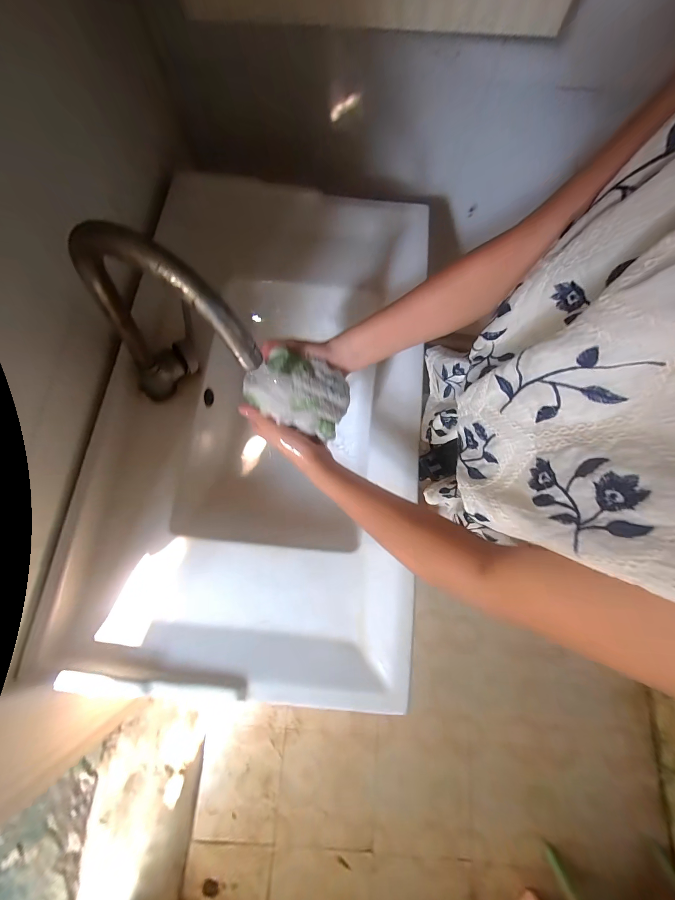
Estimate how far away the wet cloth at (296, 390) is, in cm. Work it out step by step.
Edge pixels: (246, 372), (345, 415)
Real span: about 12.2 cm
Span in pixels = sqrt((345 - 246)^2 + (415 - 372)^2) = 108 px
Focal length: about 320 px
Distance = focal length * real span / span in pixels = 320 * 12.2 / 108 = 36.1 cm
